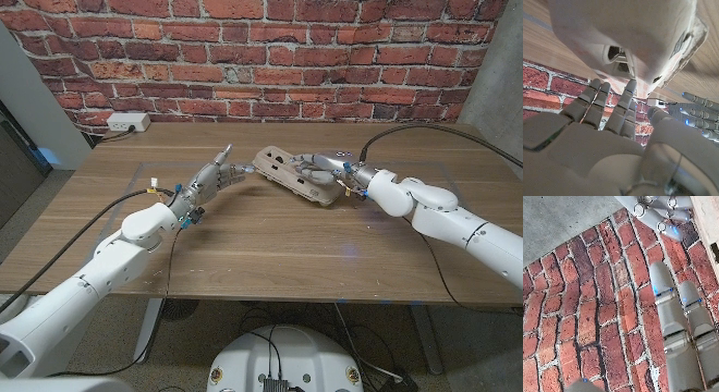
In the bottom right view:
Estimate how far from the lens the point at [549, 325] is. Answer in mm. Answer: 886
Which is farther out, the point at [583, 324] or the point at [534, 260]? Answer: point at [534, 260]
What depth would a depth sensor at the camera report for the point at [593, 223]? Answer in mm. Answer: 1119
